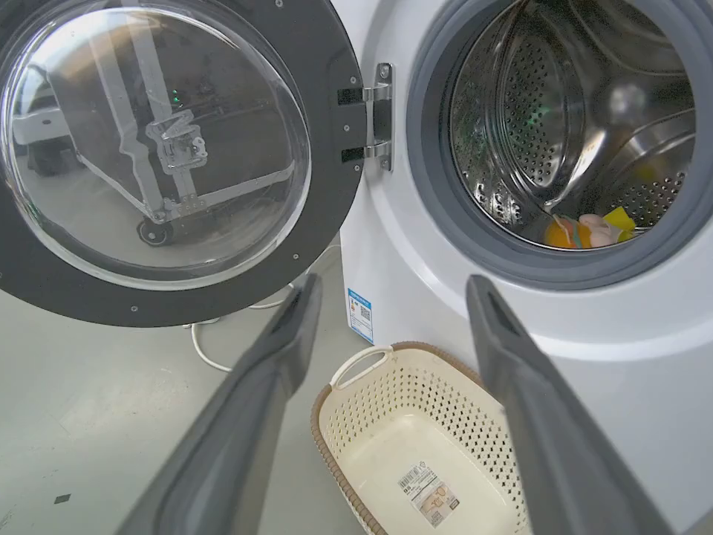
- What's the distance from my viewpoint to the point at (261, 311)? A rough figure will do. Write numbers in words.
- thirty-six inches
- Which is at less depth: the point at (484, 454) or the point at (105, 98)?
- the point at (105, 98)
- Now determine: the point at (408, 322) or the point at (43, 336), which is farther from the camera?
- the point at (43, 336)
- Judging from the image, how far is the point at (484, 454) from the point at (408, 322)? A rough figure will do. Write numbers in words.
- nine inches
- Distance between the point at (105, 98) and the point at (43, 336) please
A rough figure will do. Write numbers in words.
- thirty-two inches
